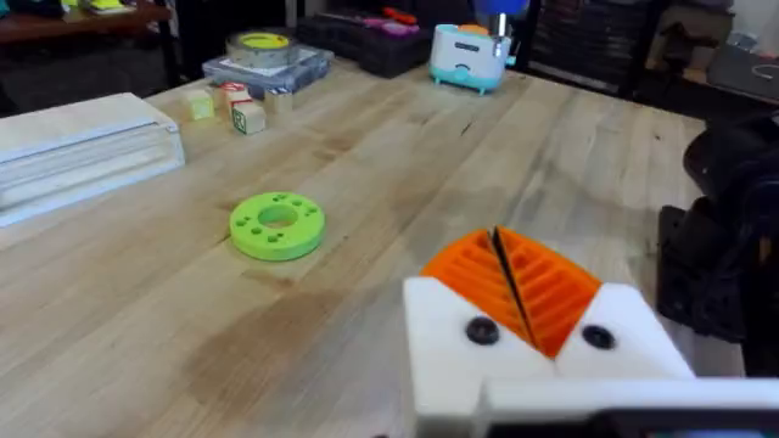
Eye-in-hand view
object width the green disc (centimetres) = 8.6
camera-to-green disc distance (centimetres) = 44.1
